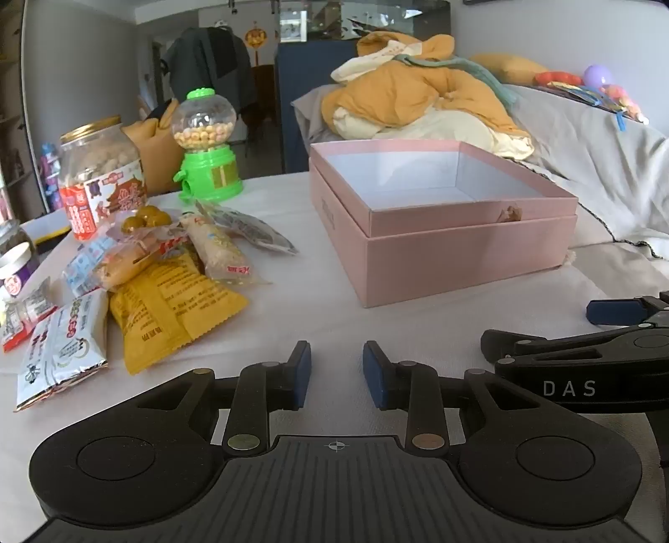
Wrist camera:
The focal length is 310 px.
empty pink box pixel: [443, 217]
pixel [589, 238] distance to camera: 49.0cm.
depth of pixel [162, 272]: 19.0cm.
